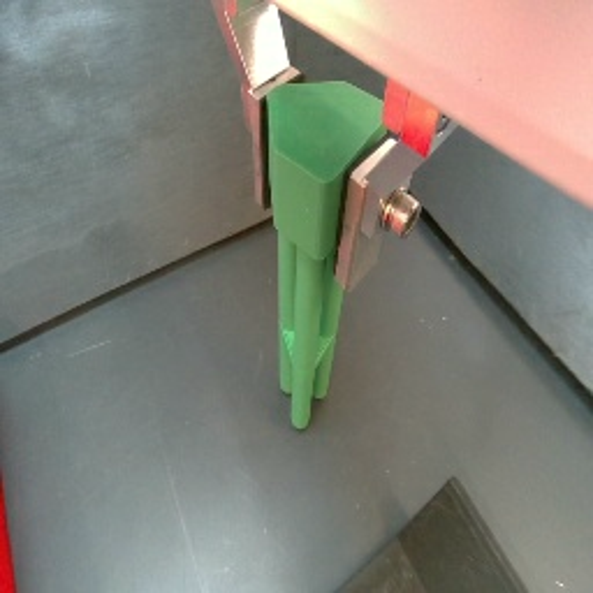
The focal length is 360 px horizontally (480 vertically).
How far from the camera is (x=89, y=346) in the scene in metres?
0.261

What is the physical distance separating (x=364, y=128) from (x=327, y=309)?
0.219ft

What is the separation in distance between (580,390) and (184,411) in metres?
0.261

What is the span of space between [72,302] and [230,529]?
171 millimetres

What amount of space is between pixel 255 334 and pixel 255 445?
0.207 feet

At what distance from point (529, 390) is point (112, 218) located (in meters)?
0.310

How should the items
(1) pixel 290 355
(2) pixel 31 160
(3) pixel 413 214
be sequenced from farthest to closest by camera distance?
(2) pixel 31 160 > (1) pixel 290 355 > (3) pixel 413 214

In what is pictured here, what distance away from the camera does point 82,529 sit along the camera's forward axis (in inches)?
7.97

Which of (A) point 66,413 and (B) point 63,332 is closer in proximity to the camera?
(A) point 66,413

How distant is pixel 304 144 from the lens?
118 mm

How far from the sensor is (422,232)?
1.033ft

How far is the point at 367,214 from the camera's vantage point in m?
0.115

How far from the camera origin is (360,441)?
226 mm

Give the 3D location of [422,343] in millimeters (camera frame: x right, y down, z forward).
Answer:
(96, 24, 260)

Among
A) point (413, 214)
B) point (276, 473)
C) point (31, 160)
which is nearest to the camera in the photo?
point (413, 214)

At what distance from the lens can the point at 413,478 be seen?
0.215 metres

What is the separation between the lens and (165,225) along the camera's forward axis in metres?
0.285

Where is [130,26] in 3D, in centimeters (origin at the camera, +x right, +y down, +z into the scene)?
(-11.7, -15.0, 26.4)

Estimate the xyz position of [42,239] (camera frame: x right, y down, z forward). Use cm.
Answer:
(-17.6, -3.2, 25.6)

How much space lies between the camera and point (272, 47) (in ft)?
0.418

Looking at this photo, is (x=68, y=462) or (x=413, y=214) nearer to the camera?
(x=413, y=214)

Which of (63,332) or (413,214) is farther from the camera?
(63,332)

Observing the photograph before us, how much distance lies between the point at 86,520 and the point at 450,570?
0.644ft
